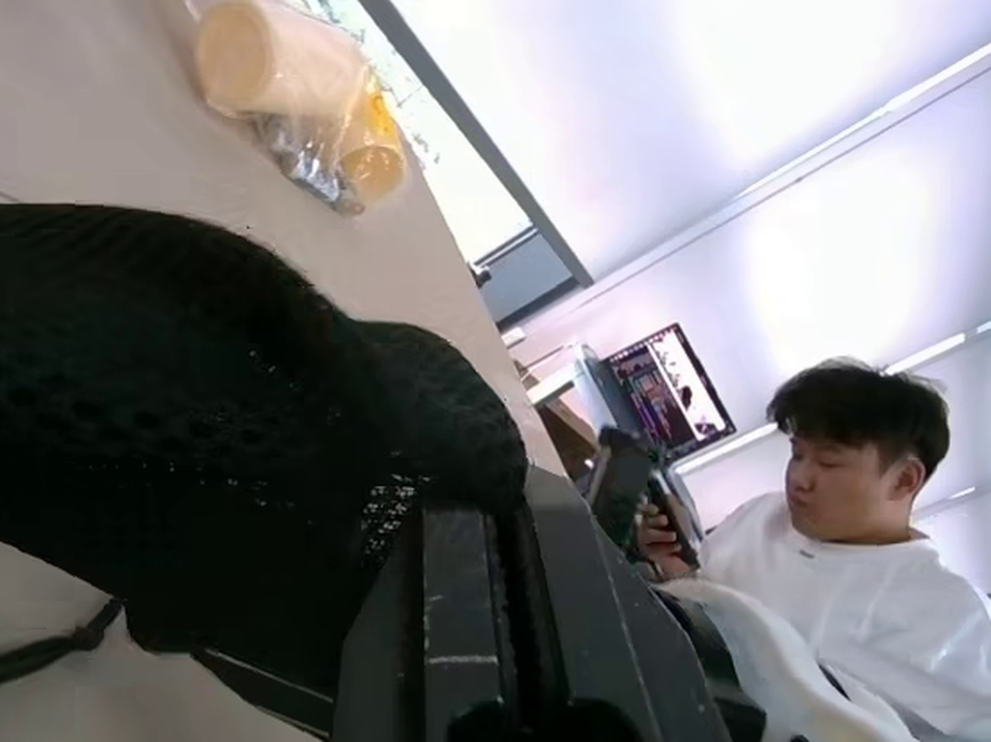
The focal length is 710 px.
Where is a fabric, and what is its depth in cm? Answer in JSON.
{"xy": [115, 388], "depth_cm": 8.6}
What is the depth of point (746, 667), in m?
0.131
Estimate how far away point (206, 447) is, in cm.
8.7
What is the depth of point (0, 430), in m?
0.085
